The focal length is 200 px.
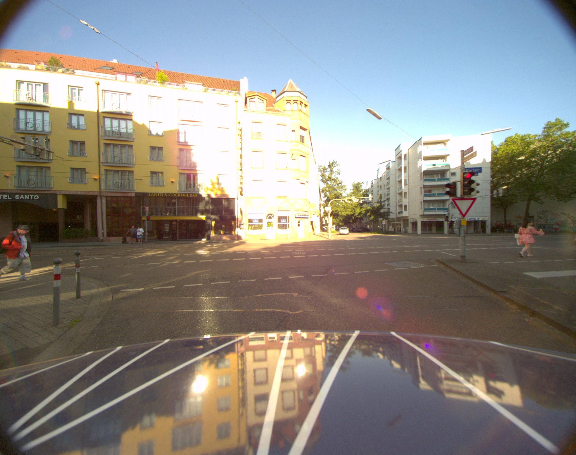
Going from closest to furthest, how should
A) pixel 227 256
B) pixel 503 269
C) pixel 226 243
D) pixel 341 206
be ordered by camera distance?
pixel 503 269 < pixel 227 256 < pixel 226 243 < pixel 341 206

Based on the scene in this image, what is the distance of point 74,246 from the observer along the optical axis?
18.3m

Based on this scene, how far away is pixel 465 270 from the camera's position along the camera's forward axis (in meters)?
6.52

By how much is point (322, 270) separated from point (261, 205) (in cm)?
1822

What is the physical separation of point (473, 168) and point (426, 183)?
9019 millimetres

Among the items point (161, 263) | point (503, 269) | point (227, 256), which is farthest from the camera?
point (227, 256)

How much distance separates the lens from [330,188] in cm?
6182

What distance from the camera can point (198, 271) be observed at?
7.52 metres

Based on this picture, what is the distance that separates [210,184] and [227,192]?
2.00 m

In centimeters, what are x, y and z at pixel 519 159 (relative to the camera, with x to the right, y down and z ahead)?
(4095, -1244, 3595)

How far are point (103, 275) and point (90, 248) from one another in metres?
14.4

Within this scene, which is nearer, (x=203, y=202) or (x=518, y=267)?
(x=518, y=267)

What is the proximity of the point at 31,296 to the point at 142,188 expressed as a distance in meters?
20.0

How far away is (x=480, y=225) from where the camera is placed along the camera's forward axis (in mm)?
44930

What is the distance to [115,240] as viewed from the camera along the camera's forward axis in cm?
2127

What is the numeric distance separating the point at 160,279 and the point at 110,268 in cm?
354

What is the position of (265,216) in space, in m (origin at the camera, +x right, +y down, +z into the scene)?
(-2.89, -1.55, 24.65)

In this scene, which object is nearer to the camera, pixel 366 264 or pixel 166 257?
pixel 366 264

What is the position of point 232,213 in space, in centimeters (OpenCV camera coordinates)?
(-676, -195, 2399)

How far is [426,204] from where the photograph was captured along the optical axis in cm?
3949

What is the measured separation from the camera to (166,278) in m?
6.58

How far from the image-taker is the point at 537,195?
41640 mm

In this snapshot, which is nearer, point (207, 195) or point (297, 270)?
point (297, 270)
